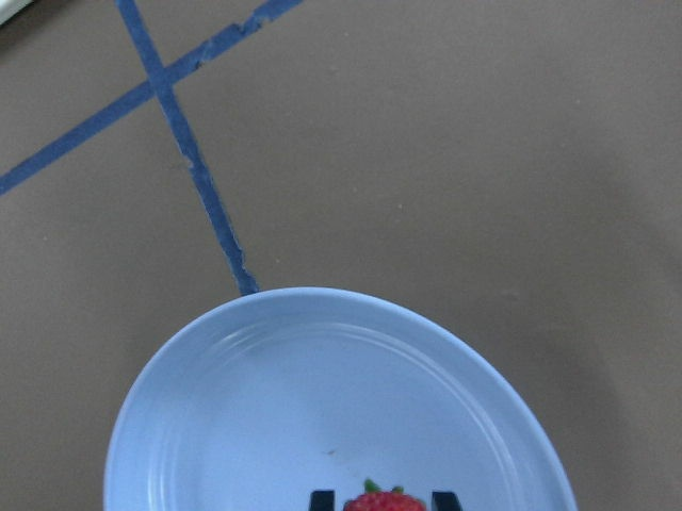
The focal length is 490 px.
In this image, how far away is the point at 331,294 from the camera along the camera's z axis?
195mm

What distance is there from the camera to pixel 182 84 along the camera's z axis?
244 mm

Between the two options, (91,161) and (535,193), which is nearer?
(535,193)

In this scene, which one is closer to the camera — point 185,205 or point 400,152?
point 400,152

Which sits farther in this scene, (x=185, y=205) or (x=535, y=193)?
(x=185, y=205)

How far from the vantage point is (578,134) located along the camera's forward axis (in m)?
0.20

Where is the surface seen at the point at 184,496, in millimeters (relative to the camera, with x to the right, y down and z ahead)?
(-76, 117, 238)

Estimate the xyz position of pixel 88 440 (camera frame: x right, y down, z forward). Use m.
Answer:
(-0.134, 0.099, 0.261)

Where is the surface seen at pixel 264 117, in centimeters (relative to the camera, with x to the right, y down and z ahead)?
(-3.7, -6.4, 23.2)

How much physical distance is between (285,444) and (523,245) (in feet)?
0.45

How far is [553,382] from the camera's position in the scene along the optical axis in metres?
0.20

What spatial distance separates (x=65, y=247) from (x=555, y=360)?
0.811ft

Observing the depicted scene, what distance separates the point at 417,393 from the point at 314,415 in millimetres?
48

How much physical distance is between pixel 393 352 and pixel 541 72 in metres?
0.13

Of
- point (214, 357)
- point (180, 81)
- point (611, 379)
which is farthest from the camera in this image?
point (180, 81)

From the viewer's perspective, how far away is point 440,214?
0.692 feet

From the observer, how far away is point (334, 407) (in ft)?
0.72

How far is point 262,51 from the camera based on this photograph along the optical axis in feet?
0.76

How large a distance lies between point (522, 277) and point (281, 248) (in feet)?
0.35

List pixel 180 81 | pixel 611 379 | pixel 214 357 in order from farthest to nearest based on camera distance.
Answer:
pixel 180 81, pixel 214 357, pixel 611 379

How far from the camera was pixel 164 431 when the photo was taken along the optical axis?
0.23 m

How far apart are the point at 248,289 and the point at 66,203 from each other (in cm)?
11.5

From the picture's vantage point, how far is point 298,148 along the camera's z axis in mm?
228
